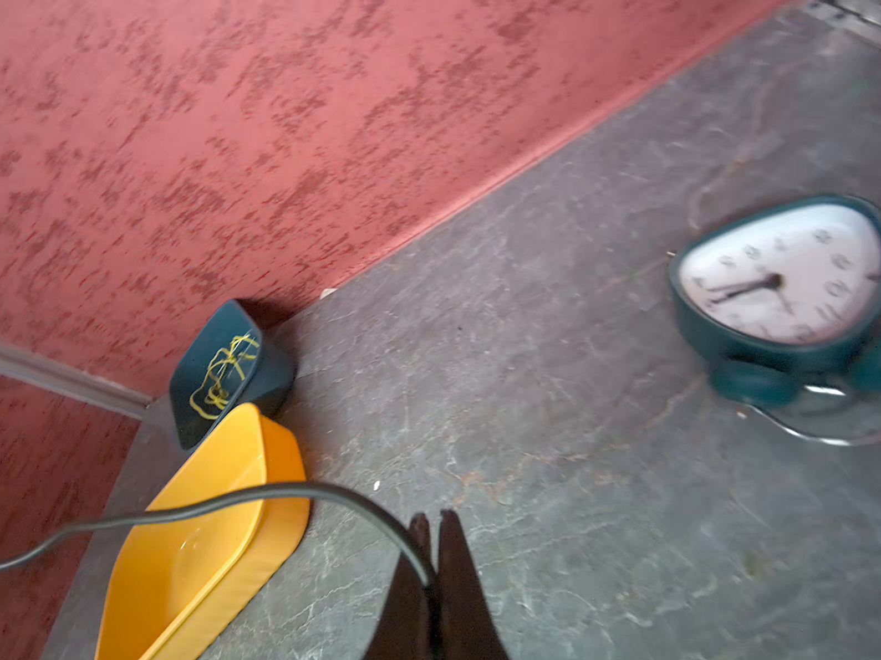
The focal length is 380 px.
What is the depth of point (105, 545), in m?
0.600
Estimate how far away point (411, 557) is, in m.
0.076
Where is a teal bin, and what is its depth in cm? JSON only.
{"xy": [263, 386], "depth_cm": 45.6}
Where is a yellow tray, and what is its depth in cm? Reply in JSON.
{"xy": [192, 569], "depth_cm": 43.2}
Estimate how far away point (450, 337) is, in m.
0.370
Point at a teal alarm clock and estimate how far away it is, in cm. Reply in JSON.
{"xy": [784, 285], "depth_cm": 18.4}
